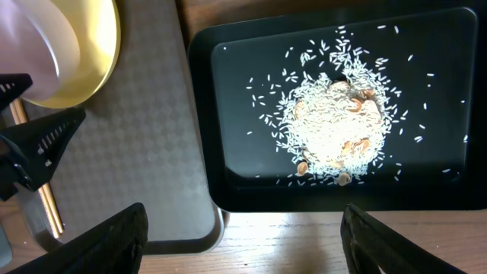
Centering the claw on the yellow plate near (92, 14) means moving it seventeen centimetres to the left and eight centimetres up.
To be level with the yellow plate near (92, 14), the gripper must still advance twenty-three centimetres.
